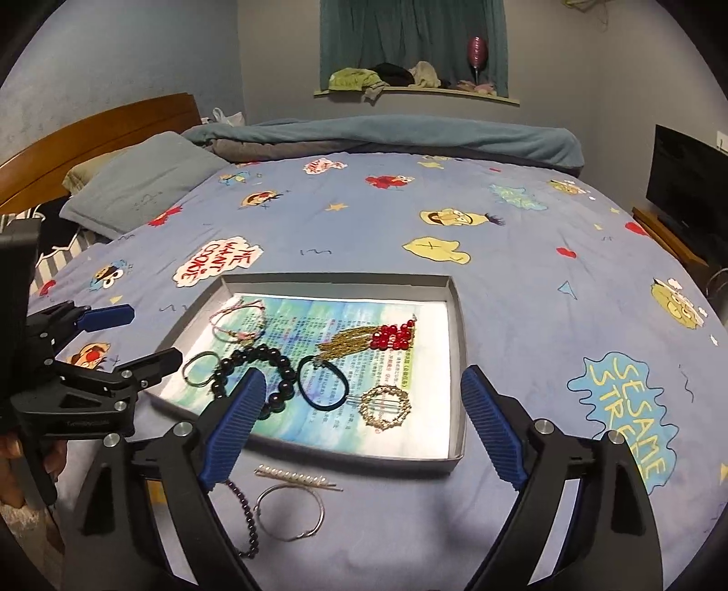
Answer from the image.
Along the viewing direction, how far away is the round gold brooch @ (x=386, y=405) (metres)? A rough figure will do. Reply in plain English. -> Close to 0.21 m.
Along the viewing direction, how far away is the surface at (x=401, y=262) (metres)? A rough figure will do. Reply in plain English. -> Close to 0.37 m.
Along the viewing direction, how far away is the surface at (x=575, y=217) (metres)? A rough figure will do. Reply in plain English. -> Close to 0.48 m.
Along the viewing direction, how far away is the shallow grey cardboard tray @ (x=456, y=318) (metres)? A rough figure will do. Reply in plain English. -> Close to 0.25 m.
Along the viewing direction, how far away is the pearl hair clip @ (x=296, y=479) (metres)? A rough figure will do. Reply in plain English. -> Close to 0.17 m.
